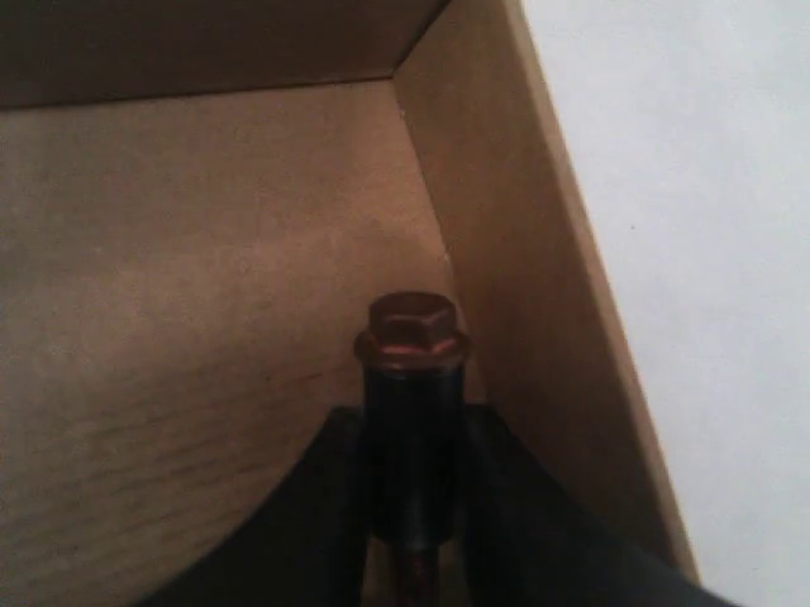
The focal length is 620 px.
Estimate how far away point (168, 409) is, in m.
0.123
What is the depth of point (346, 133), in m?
0.145
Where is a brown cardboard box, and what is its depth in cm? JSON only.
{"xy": [200, 245], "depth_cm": 13.0}
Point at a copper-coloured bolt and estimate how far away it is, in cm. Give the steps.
Pixel: (411, 334)
Edge pixels: (362, 331), (460, 331)
Apparent size = 460 - 362 = 98 px
Physical size ~ 1.7 cm
Distance from the camera = focal length * physical size / apparent size = 620 * 1.7 / 98 = 10.8 cm
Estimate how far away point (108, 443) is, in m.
0.117
